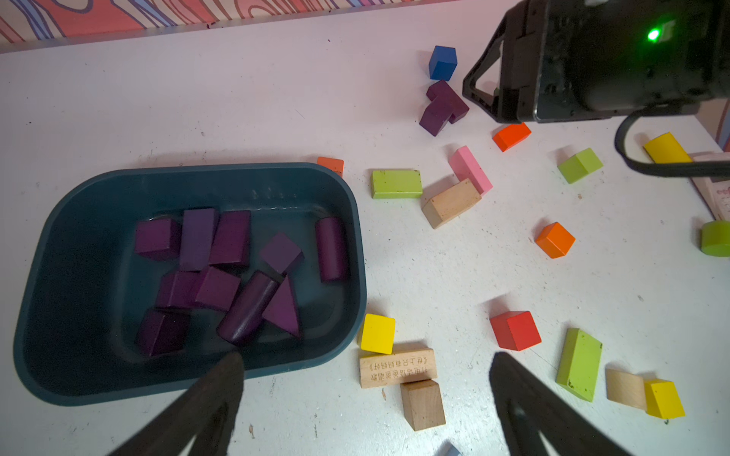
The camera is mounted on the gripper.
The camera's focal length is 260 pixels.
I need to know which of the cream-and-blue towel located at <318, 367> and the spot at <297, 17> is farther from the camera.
Not in this picture.
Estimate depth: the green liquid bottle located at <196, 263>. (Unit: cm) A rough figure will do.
No green liquid bottle visible.
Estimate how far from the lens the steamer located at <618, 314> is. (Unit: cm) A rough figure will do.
Steamer not found.
Tell me the distance from the viewpoint to the storage bin located at <78, 220>. (Unit: cm) A rough figure will do.
21 cm.
